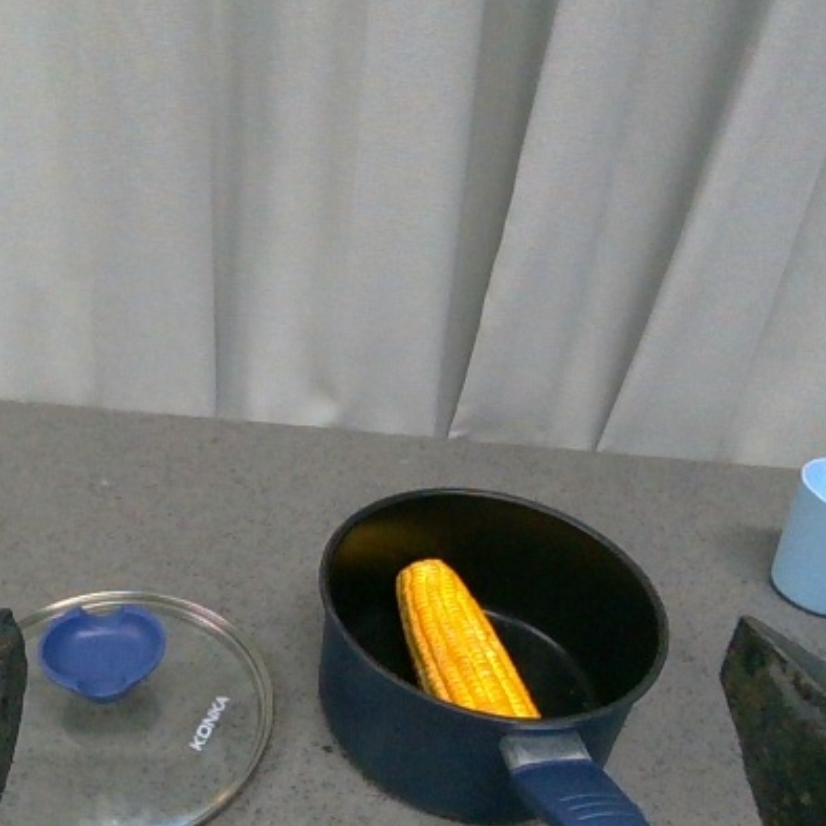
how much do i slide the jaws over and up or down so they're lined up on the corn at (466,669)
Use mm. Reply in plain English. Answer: To face the corn at (466,669) head-on, the hand should translate 74 mm to the right and 206 mm down.
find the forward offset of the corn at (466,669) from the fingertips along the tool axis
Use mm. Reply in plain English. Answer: The gripper's remaining advance to be level with the corn at (466,669) is 222 mm.
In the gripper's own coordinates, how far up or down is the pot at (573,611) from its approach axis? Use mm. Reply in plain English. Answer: The TCP, moving up or down in the gripper frame to center on the pot at (573,611), needs to go 235 mm down.
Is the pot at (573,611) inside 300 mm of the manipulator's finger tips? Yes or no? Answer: No
